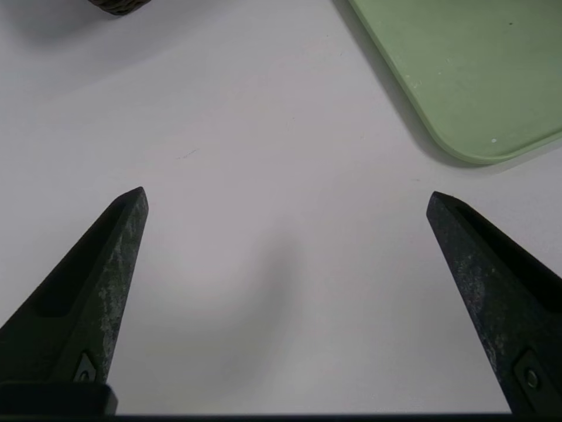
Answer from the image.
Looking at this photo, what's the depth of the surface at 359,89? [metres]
0.262
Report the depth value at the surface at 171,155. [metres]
0.262
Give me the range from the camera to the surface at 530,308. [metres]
0.079
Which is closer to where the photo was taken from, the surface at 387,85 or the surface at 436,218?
surface at 436,218
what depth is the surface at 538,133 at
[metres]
0.239
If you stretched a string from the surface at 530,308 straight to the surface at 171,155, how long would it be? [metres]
0.231
